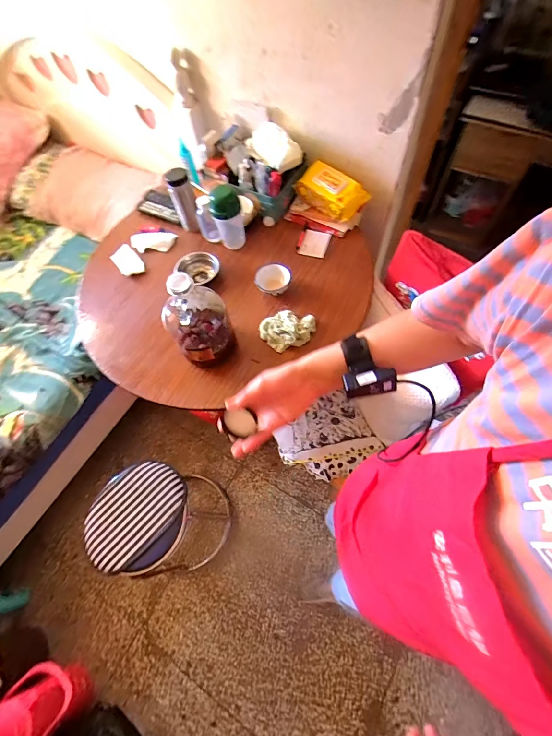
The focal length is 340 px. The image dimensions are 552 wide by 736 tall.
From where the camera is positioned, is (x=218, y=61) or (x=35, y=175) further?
(x=35, y=175)

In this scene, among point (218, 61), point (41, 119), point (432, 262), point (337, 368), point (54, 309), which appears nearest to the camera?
point (337, 368)

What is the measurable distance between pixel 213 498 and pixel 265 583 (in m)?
0.382

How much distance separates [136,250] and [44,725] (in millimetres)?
1385

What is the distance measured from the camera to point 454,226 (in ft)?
7.593

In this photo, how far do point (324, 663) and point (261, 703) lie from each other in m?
0.246

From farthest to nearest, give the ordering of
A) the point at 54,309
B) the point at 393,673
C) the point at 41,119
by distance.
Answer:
the point at 41,119, the point at 54,309, the point at 393,673

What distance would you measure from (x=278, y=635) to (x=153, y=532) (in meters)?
0.661

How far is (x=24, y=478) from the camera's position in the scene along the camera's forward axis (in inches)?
46.24

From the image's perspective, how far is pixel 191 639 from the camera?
4.070 feet

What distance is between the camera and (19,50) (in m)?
1.325

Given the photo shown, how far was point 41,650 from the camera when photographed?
1202 millimetres

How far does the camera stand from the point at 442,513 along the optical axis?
0.896 feet

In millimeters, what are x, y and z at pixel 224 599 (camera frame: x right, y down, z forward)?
(-199, 893, 1298)

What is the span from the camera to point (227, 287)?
1.089 meters

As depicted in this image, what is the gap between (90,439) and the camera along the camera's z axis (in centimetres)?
152.5

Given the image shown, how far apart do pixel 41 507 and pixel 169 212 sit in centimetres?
127.2

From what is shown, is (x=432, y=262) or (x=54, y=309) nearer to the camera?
(x=432, y=262)

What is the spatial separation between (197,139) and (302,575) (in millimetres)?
1644

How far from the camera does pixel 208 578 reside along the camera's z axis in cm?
133.0

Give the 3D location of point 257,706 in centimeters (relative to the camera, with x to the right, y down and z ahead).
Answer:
(-6.4, 114.7, 114.3)

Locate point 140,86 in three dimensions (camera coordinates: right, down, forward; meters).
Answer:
(-0.465, -0.965, 1.156)

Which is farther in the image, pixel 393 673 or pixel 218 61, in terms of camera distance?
pixel 393 673
